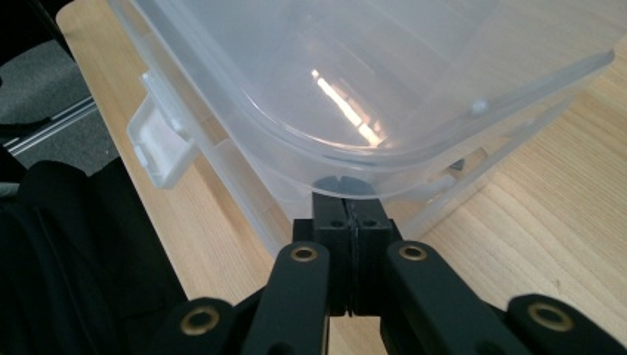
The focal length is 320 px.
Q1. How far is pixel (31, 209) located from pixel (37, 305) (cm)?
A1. Around 11.4 cm.

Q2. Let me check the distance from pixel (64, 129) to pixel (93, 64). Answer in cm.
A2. That's roughly 109.3 cm.

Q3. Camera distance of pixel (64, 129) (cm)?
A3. Close to 123.1 cm.

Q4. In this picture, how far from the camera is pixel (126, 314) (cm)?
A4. The camera is 27.1 cm from pixel (126, 314).

